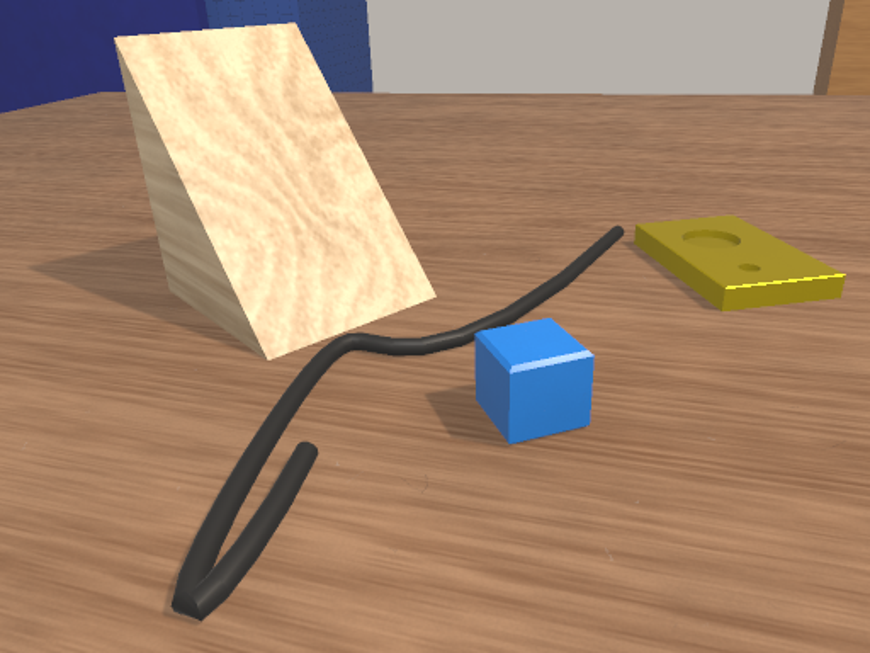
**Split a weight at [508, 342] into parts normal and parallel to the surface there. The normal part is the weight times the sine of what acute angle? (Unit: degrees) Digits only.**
90

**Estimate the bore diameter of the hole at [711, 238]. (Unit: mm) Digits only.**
25

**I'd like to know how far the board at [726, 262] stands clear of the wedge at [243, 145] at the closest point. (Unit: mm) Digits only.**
104

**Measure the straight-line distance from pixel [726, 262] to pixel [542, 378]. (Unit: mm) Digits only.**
139

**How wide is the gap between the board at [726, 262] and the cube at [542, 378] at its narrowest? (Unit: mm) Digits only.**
90

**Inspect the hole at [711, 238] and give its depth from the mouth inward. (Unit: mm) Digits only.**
4

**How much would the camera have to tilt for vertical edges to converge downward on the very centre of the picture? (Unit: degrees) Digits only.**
64

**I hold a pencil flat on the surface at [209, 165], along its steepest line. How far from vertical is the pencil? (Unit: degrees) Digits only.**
41

